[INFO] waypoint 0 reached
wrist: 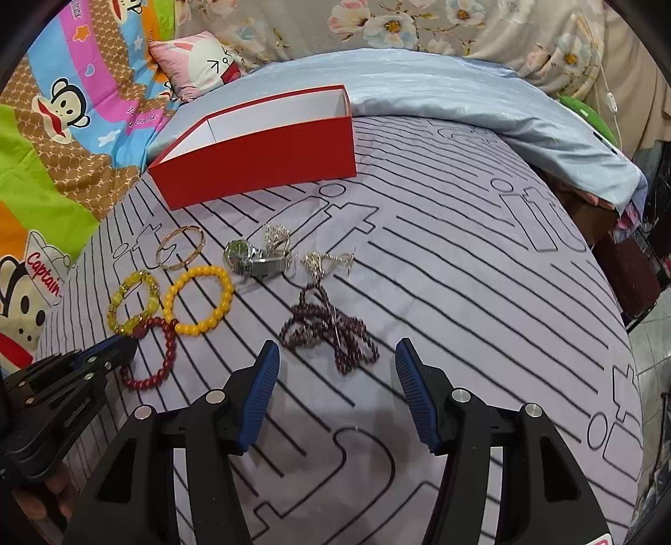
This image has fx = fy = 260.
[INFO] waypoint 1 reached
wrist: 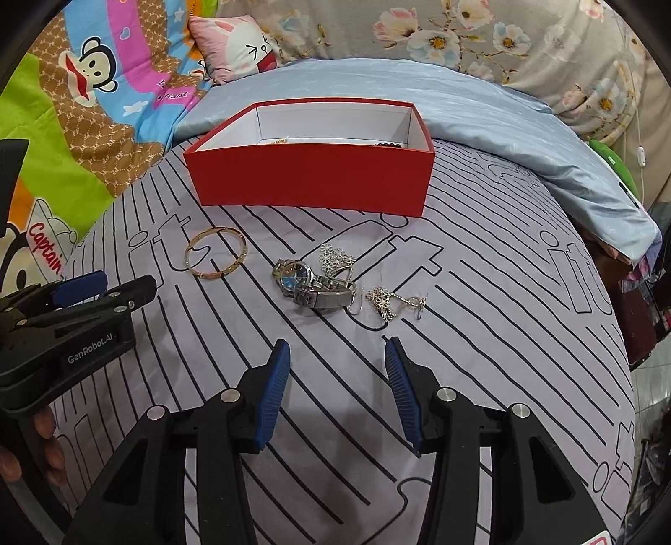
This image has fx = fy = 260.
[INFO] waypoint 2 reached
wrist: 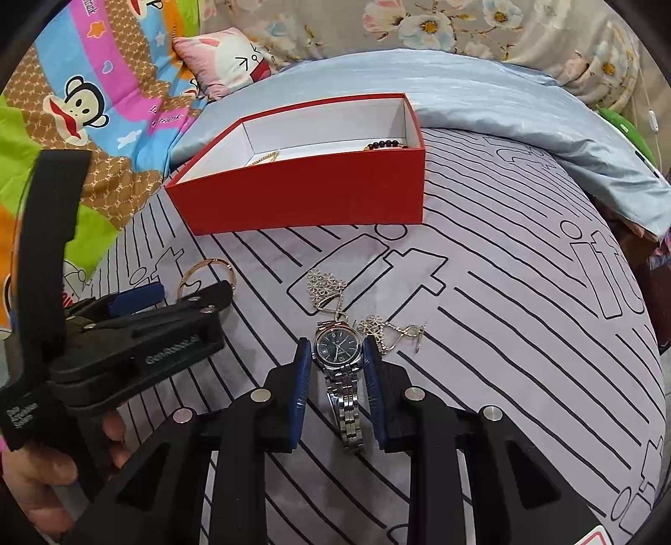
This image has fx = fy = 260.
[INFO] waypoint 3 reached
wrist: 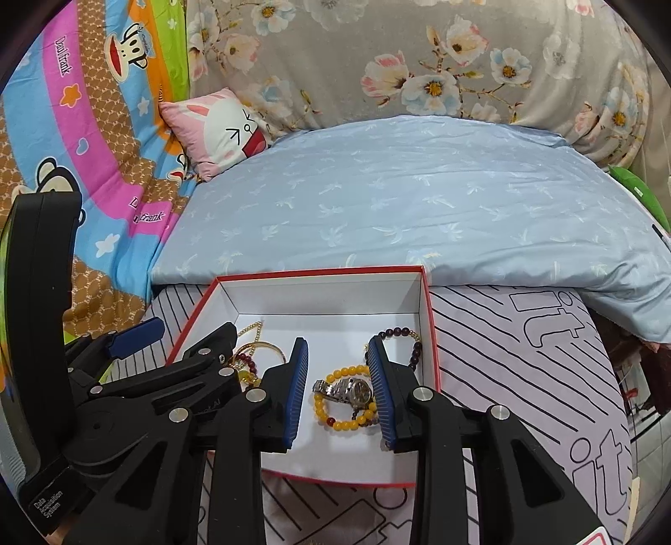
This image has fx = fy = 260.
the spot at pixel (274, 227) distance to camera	0.395 m
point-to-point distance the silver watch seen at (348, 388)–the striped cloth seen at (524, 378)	0.166 m
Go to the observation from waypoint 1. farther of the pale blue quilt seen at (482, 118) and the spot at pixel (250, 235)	the pale blue quilt seen at (482, 118)
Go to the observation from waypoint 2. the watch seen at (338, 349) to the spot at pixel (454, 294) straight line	0.084 m
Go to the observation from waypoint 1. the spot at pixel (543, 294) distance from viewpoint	0.166 m
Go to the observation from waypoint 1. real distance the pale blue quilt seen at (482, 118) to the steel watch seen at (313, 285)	0.500 m
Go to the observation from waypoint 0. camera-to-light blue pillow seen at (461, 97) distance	0.354 m
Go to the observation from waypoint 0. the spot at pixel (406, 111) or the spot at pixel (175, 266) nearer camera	the spot at pixel (175, 266)
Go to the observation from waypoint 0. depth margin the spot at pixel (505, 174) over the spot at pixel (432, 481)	0.136 m
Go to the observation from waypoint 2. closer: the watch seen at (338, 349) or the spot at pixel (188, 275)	the watch seen at (338, 349)
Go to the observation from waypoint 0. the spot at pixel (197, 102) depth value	0.597 m
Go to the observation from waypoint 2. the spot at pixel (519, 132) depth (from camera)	0.260 m
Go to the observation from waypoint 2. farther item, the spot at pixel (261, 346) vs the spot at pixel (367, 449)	the spot at pixel (261, 346)
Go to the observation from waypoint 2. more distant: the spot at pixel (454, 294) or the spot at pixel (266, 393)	the spot at pixel (454, 294)
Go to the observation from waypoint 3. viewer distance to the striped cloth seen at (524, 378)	0.183 m
